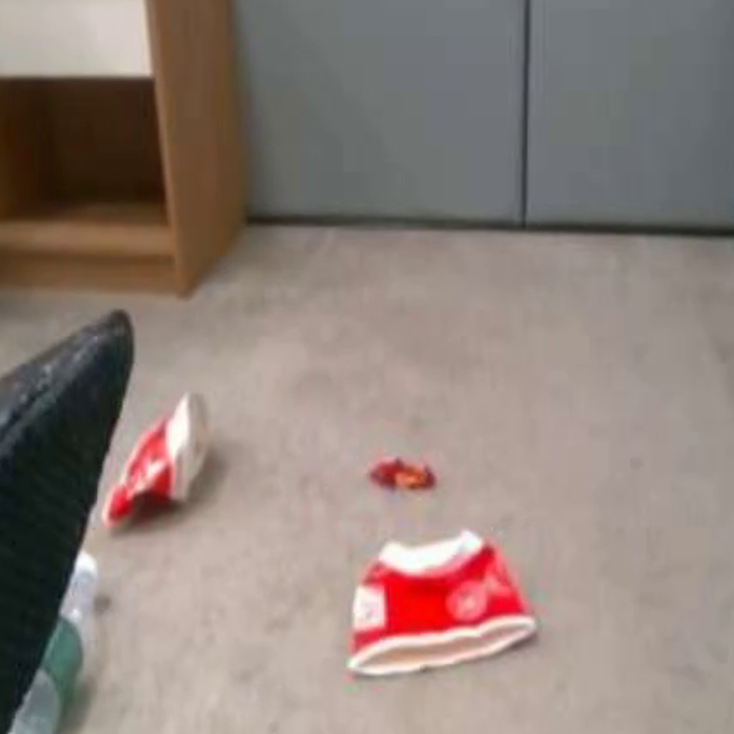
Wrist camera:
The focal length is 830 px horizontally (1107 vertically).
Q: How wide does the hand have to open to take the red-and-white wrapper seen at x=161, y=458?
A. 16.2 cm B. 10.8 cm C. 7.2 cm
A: C
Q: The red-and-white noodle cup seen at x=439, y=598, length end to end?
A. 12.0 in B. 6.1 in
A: B
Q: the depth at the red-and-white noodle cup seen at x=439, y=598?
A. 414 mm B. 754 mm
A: B
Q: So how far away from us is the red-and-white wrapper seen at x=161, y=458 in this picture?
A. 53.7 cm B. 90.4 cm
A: B
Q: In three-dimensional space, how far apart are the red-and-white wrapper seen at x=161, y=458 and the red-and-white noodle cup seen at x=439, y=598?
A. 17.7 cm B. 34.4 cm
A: B
